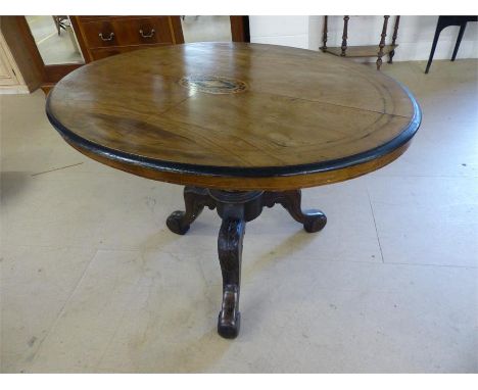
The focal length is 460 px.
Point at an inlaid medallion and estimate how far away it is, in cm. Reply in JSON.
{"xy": [212, 84], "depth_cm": 163.1}
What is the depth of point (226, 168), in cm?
117.1
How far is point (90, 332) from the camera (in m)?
1.757
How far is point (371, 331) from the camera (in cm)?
171.1
